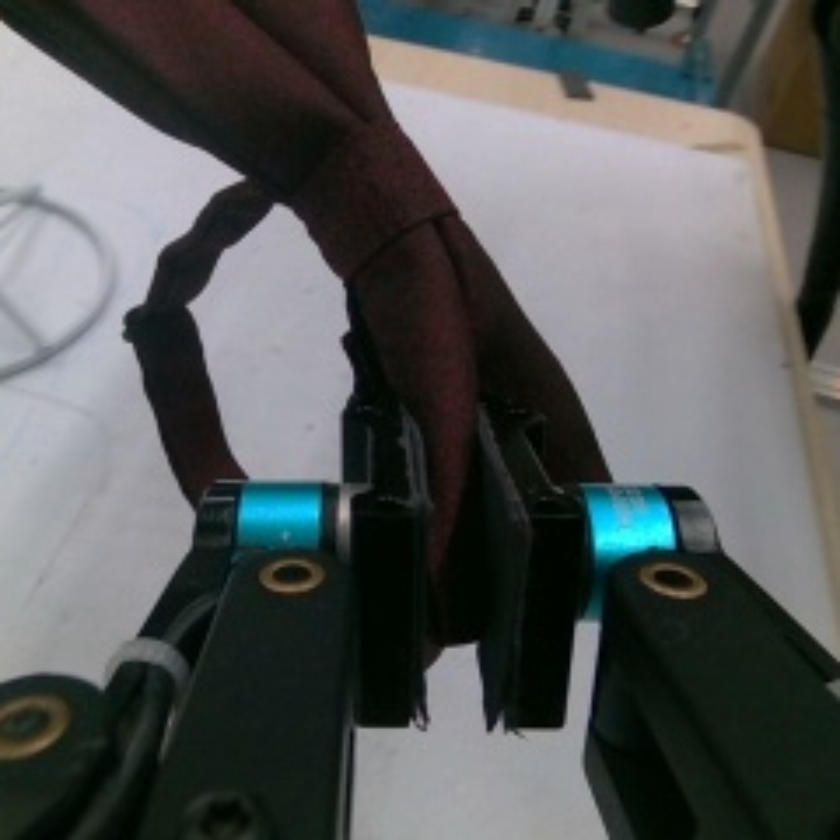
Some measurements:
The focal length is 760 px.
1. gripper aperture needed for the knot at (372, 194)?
0.016 m.
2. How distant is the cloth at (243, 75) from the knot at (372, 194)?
0.020 m.
